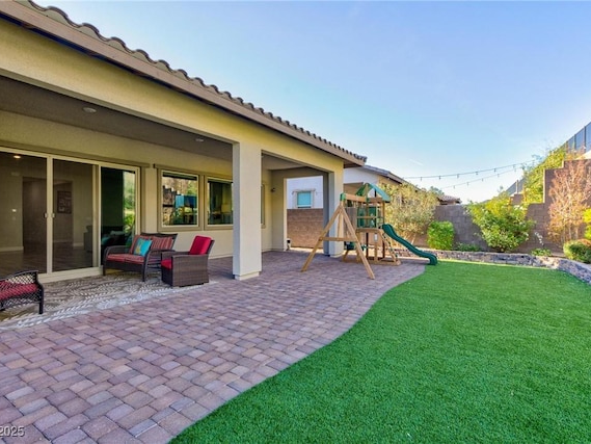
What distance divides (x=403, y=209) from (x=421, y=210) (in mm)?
655

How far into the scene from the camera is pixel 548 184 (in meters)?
9.62

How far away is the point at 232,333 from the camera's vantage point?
3626mm

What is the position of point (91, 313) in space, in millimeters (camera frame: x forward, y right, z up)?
(4314, -2829, -1271)

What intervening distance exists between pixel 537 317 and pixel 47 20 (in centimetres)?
688

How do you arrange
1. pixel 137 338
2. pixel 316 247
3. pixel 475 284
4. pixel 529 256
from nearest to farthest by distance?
pixel 137 338, pixel 475 284, pixel 316 247, pixel 529 256

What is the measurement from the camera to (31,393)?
2.37 m

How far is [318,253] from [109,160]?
725 cm

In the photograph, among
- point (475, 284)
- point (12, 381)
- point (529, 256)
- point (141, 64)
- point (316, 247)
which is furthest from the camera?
point (529, 256)

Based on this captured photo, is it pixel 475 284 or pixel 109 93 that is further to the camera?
pixel 475 284

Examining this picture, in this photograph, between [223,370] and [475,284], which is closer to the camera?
[223,370]

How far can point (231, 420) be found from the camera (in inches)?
80.0

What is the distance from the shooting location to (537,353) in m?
3.03

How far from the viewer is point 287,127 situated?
23.6 ft

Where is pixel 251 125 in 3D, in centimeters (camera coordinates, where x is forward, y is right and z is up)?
(671, -94, 210)

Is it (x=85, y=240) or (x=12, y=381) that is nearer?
(x=12, y=381)

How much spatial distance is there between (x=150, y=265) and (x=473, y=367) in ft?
19.6

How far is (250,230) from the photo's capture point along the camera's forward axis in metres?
6.83

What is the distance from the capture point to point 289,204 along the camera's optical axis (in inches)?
767

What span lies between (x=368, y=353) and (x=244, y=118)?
4.87m

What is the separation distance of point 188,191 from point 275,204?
4.20 metres

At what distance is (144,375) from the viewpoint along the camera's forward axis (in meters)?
2.64

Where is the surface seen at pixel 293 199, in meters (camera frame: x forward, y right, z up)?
(19.22, -0.12, 1.42)
